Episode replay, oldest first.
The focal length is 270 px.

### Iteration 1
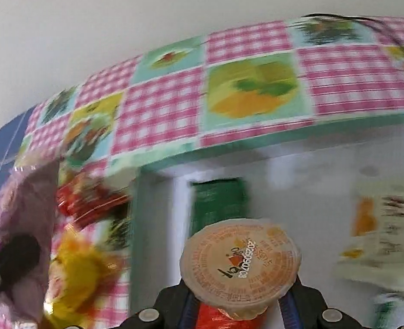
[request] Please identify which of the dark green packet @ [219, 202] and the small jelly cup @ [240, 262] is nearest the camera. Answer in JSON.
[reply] {"answer": "small jelly cup"}

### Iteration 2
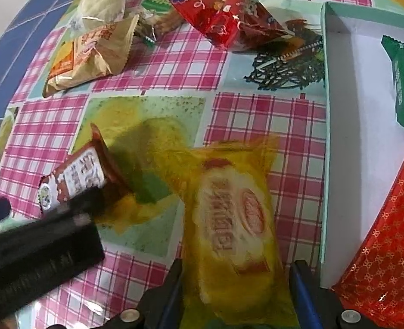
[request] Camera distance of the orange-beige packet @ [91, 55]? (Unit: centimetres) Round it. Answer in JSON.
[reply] {"answer_cm": 20}
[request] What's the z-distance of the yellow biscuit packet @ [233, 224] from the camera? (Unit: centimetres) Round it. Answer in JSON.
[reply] {"answer_cm": 10}
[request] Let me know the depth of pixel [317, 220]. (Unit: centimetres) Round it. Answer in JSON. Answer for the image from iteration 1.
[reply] {"answer_cm": 19}
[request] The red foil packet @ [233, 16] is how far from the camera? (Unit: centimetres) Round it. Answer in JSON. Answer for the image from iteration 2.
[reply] {"answer_cm": 14}
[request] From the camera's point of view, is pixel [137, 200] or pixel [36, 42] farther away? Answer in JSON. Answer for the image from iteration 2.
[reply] {"answer": "pixel [36, 42]"}
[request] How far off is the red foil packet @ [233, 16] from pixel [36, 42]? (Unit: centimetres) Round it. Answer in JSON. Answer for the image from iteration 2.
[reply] {"answer_cm": 35}
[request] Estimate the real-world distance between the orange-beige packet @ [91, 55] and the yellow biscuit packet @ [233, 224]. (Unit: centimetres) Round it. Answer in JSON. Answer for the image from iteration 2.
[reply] {"answer_cm": 19}
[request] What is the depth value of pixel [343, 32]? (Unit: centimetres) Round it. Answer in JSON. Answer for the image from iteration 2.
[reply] {"answer_cm": 17}
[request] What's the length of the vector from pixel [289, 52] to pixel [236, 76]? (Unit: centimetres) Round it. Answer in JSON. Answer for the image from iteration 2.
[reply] {"answer_cm": 5}
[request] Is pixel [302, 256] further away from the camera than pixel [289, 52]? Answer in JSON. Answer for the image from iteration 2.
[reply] {"answer": false}
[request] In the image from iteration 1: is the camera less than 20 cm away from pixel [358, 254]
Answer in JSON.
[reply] {"answer": true}
